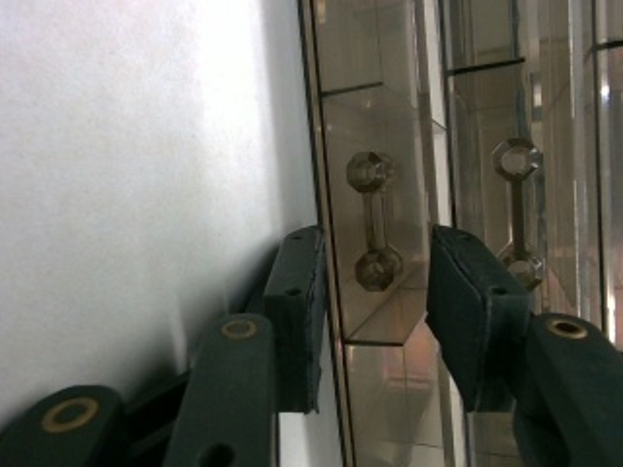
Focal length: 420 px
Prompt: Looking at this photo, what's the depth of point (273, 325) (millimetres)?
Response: I'd say 67 millimetres.

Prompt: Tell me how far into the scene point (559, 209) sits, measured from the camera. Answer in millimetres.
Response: It's 95 millimetres away.

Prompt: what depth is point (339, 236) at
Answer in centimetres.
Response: Somewhere near 11.7 centimetres.

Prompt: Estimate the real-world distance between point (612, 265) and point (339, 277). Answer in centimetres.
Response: Straight line: 6.5 centimetres.

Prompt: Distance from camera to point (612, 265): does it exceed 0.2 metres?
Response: No

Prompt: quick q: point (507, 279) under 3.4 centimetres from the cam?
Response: No

